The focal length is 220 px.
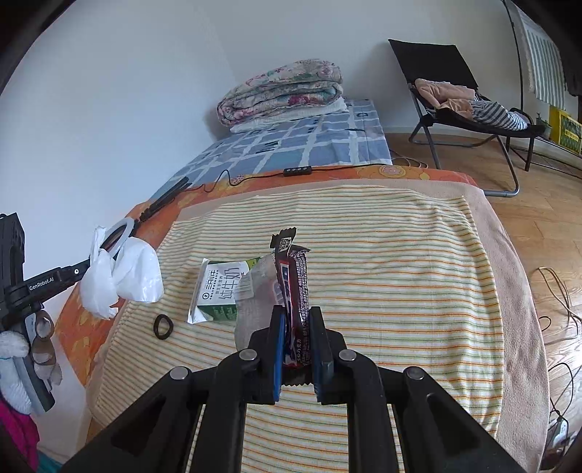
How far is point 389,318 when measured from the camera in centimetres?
21.4

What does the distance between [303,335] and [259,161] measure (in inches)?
28.20

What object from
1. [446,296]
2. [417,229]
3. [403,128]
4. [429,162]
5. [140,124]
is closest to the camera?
[446,296]

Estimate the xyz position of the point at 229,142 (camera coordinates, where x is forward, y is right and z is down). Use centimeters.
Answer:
(109.0, -35.0, -60.8)

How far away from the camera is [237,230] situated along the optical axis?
378mm

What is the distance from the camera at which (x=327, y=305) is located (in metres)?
0.243

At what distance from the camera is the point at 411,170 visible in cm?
43.0

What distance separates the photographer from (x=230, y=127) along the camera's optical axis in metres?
1.163

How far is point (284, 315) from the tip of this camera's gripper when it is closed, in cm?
2.3

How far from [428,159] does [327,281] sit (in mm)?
1241

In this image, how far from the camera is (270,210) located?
1.279ft

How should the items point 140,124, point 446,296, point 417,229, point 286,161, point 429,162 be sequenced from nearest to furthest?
point 446,296 < point 417,229 < point 286,161 < point 140,124 < point 429,162

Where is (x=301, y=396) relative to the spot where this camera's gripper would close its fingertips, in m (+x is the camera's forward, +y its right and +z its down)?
(0.053, 0.007, 0.100)

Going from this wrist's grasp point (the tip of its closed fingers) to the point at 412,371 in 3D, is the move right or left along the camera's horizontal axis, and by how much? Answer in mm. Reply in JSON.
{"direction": "right", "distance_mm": 41}

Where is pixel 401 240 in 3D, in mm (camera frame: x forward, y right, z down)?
(275, 145, -16)

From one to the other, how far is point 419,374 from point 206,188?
26.07 inches

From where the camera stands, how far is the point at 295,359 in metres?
0.102

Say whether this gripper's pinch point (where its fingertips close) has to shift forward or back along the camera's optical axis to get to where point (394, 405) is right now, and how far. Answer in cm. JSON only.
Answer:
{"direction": "back", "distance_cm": 7.0}

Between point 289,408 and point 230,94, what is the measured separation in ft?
4.535

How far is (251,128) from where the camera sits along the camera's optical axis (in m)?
1.139

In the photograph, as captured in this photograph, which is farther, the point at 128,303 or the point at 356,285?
the point at 128,303

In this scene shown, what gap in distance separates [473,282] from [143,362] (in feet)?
1.489

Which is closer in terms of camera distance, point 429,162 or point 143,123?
point 143,123

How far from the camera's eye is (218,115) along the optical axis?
3.587 feet

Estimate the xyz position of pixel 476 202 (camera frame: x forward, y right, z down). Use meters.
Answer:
(0.292, 0.328, -0.089)

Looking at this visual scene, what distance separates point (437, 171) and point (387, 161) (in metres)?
0.136

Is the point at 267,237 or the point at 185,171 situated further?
the point at 185,171
